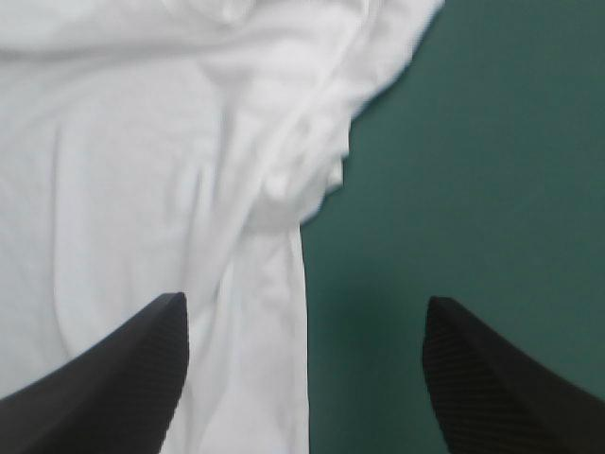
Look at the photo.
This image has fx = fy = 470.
Q1. The cloth near (175, 130) sideways from the fingers: how far? In millimeters, please. Use a full sentence.
A1. The TCP must translate sideways to align with the cloth near (175, 130), by 106 mm to the left.

Q2. How far to go forward till I'm level with the cloth near (175, 130)? In millimeters, please. Use a full sentence.
A2. The forward offset of the cloth near (175, 130) from the gripper's fingertips along the tool axis is 279 mm.

